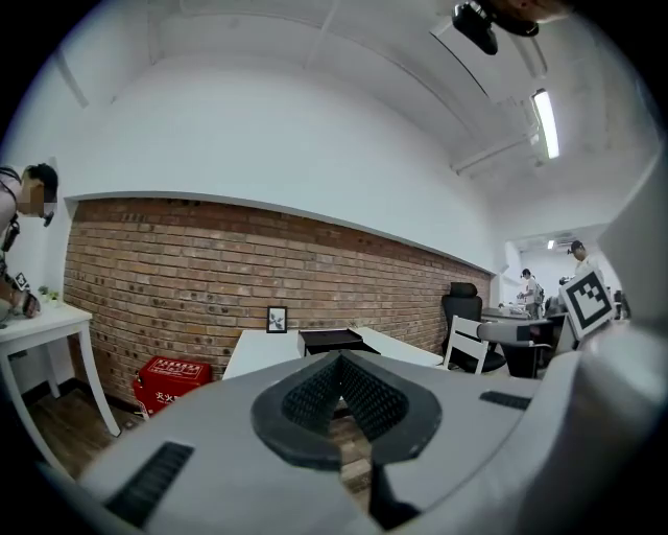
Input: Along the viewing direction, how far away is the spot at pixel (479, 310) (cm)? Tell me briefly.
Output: 134.8 cm, roughly.
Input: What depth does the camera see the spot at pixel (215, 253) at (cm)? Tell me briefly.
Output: Roughly 72.9 cm from the viewpoint.
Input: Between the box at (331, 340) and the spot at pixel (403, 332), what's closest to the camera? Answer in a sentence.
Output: It looks like the box at (331, 340) is nearer.
